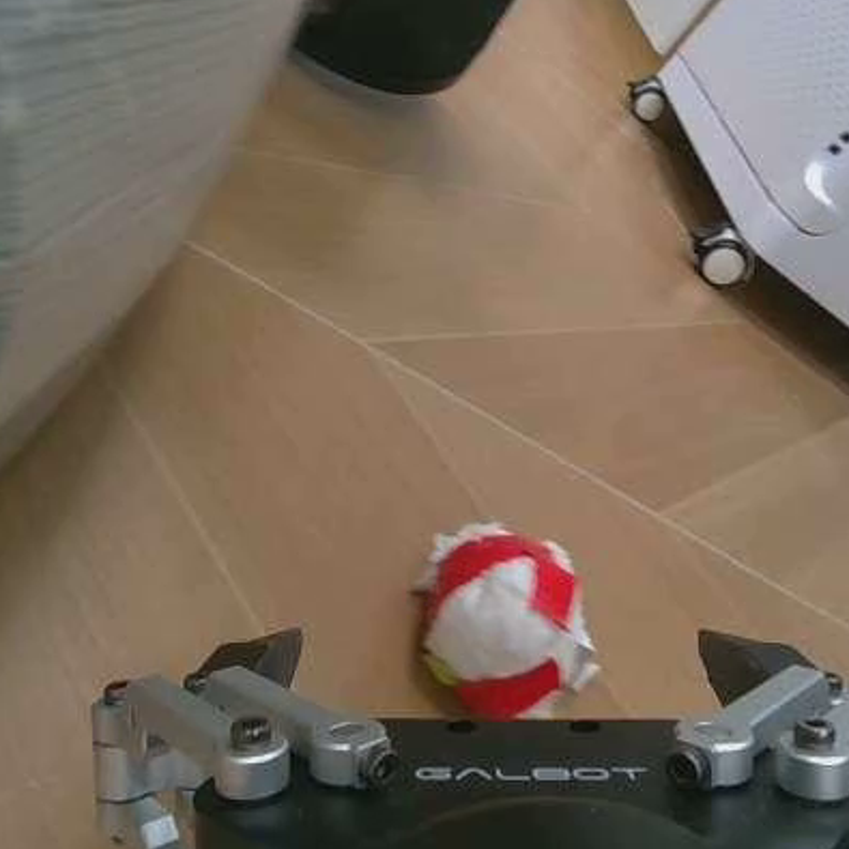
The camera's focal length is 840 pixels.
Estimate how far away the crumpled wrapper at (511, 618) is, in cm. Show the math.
Real size ~ 5.7 cm
Edges: (420, 639), (582, 602)
Apparent size = sqrt((582 - 420)**2 + (639 - 602)**2) = 166 px
Distance from the camera = focal length * real size / apparent size = 840 * 5.7 / 166 = 28.8 cm
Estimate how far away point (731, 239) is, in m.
0.853
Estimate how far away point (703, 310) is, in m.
0.818
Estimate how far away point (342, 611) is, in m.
0.298
